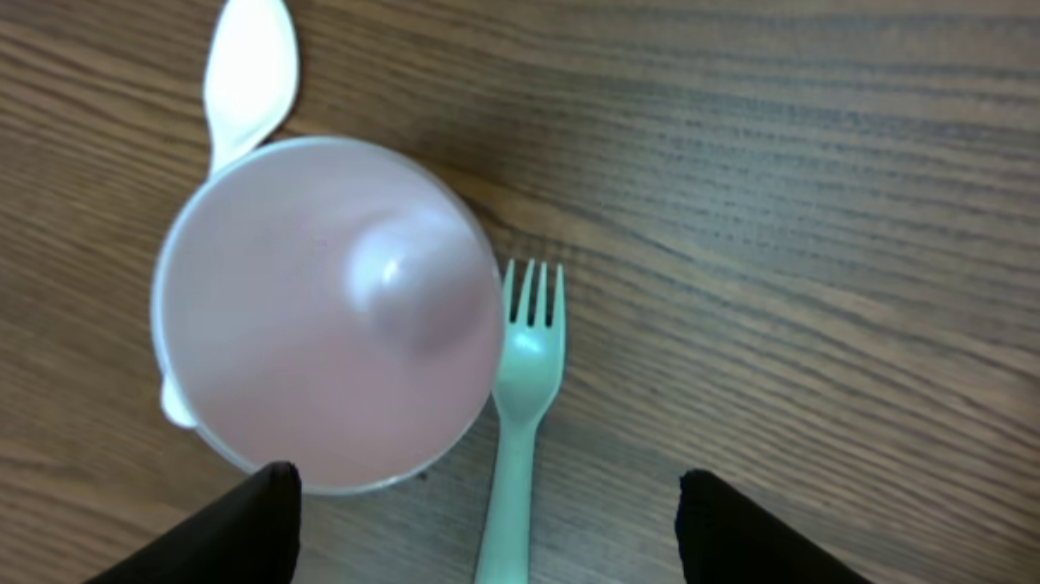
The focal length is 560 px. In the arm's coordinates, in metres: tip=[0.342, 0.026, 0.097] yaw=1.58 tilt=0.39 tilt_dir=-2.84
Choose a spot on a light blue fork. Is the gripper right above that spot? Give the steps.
Light blue fork: pixel (531, 365)
Spot straight below the gripper: (523, 369)
Gap right in the image ≈ 0.002 m
Gap up in the image ≈ 0.001 m
Image right, in the arm's axes = (cos(yaw), sin(yaw)) = (cos(1.58), sin(1.58)) = (-0.009, 1.000)
Image up, in the arm's axes = (-sin(yaw), cos(yaw)) = (-1.000, -0.009)
Move = gap right · image right + gap up · image up = 0.002 · (-0.009, 1.000) + 0.001 · (-1.000, -0.009) = (-0.001, 0.002) m
Target = tip + move = (0.342, 0.026) + (-0.001, 0.002) = (0.341, 0.028) m
Distance to move = √((-0.001)² + 0.002²) = 0.002 m
Lined up (within 0.02 m)? 0.002 < 0.02, so yes
